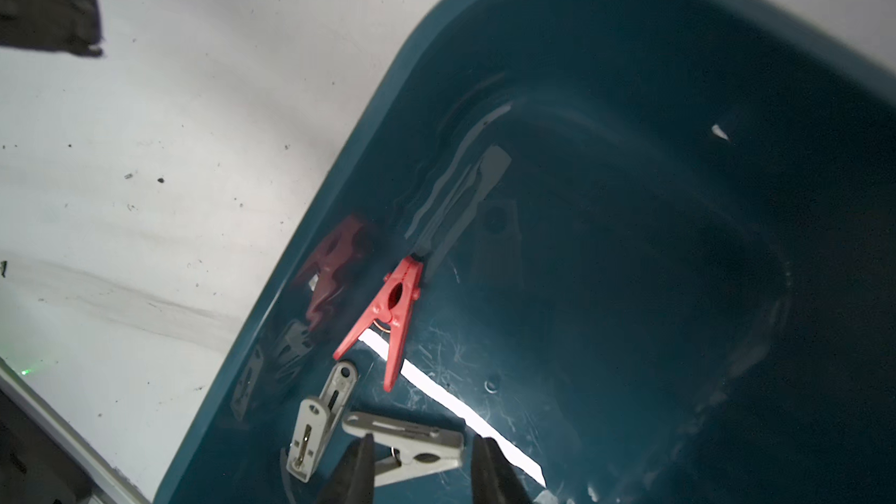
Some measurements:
With depth held fixed, what translation aligns the gripper with the storage box at (644, 210)? A rough figure will do. -> right 82 millimetres, up 40 millimetres
Please report the left/right offset of the grey clothespin at (411, 432) from the gripper. A rough figure will do. -> left 8 millimetres
how far ahead of the gripper tips is the grey clothespin at (411, 432) along its axis
A rough figure will do. -> about 48 millimetres
